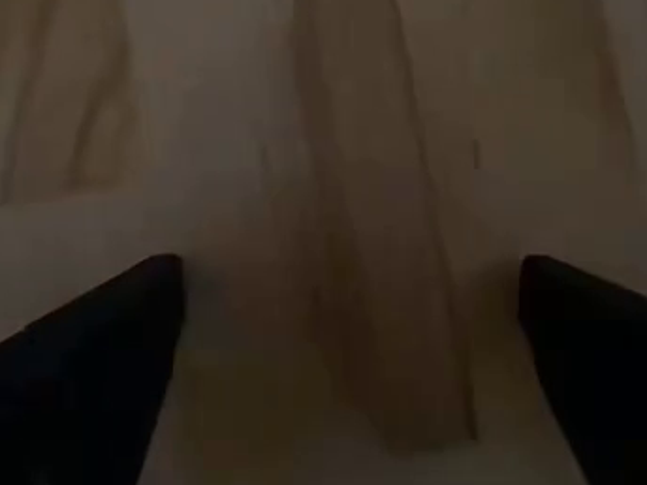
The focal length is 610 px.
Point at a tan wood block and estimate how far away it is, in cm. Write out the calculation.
Position in the image: (378, 215)
Edge pixels: (316, 210), (429, 189)
Size in the image = √((429 - 316)² + (210 - 189)²) = 115 px
Actual size ≈ 2.2 cm
Distance = focal length × actual size / size in the image = 610 × 2.2 / 115 = 11.7 cm
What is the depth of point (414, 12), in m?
0.12
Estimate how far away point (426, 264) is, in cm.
11.7
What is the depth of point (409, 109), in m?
0.12
